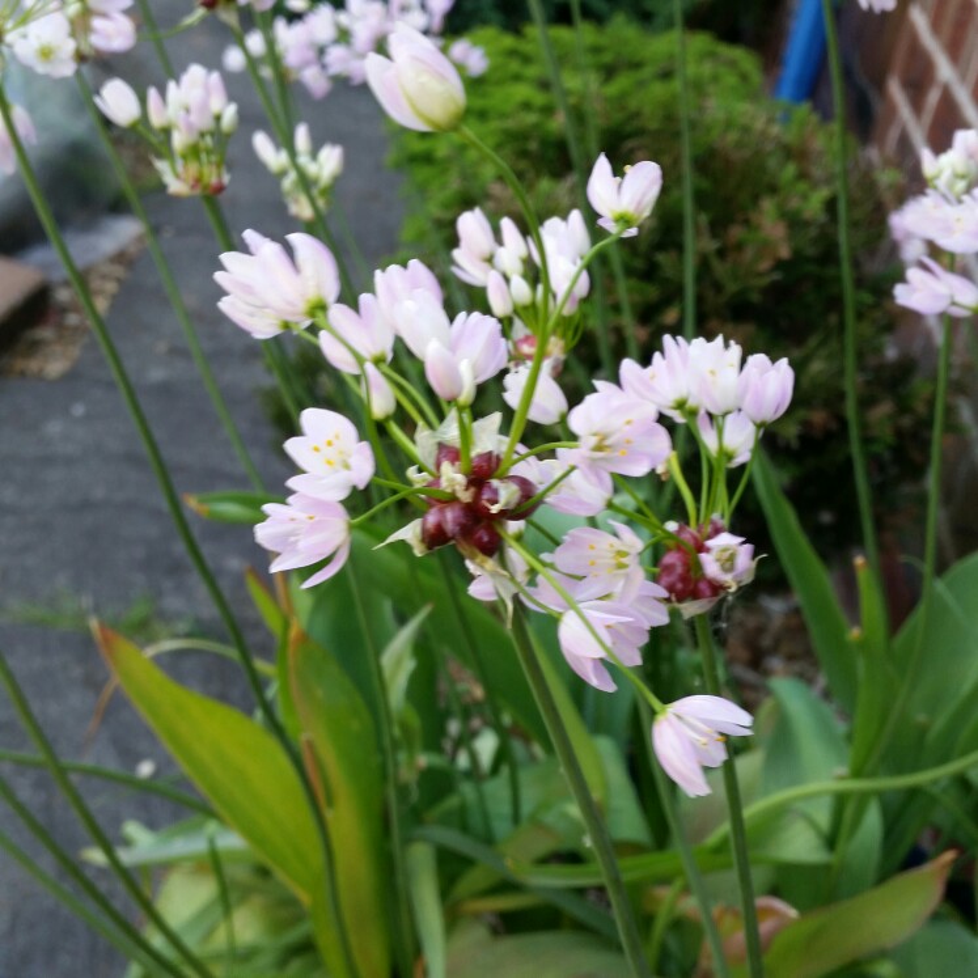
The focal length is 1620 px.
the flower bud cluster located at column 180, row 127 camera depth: 27.7 centimeters
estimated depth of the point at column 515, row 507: 18.3 centimeters
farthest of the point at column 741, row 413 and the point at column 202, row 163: the point at column 202, row 163
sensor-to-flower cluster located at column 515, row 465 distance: 18.9 centimeters
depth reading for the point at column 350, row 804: 31.2 centimeters
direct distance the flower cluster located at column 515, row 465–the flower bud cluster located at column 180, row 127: 12.0 centimeters
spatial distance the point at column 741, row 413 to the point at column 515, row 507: 3.8 centimeters
